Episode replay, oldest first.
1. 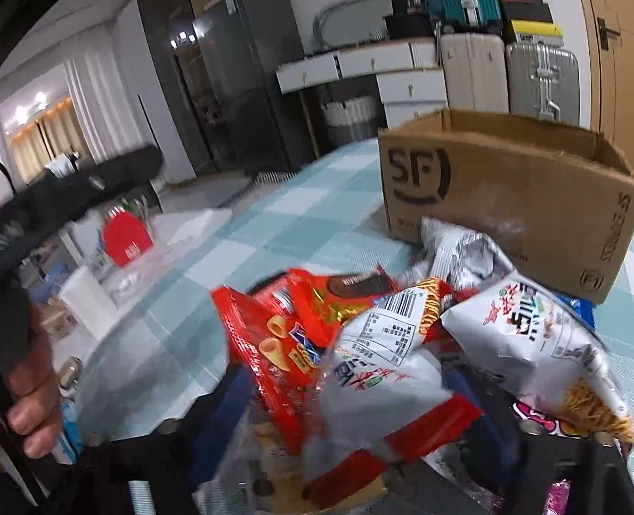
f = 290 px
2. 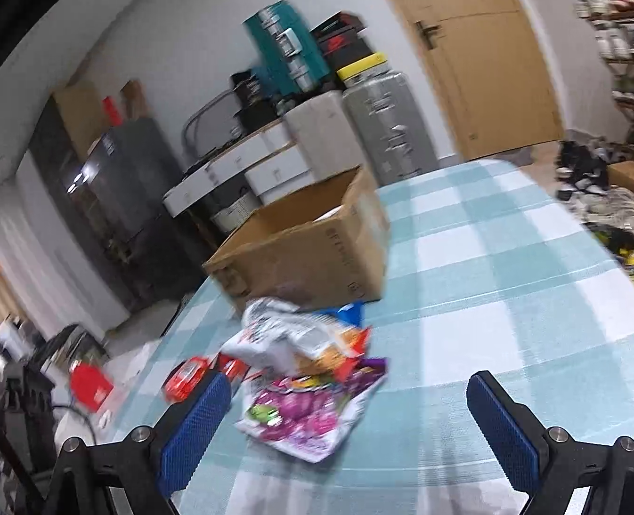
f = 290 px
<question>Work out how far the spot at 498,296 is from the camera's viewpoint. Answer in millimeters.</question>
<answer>245 millimetres.</answer>
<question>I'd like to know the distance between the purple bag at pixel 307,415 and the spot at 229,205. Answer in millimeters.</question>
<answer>2144 millimetres.</answer>
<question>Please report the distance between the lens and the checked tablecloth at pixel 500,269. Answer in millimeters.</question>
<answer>271 millimetres.</answer>
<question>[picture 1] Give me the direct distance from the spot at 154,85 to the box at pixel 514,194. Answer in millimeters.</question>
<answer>3672 millimetres.</answer>
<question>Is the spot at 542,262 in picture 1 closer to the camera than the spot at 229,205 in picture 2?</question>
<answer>Yes.</answer>
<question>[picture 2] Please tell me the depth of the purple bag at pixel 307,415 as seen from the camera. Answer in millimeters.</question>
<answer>192 millimetres.</answer>
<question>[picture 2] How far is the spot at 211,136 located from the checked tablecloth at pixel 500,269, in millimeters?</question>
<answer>2434 millimetres.</answer>
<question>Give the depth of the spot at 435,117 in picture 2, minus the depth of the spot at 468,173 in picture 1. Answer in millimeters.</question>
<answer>1791 millimetres.</answer>
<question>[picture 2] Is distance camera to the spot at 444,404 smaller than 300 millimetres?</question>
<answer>Yes.</answer>
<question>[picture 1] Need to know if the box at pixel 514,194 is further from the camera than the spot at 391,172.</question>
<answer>No.</answer>
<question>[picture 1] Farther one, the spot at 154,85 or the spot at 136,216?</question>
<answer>The spot at 154,85.</answer>
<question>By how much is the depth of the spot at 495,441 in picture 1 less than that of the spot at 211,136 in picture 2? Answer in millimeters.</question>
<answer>2126 millimetres.</answer>
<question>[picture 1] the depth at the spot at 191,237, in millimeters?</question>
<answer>736 millimetres.</answer>
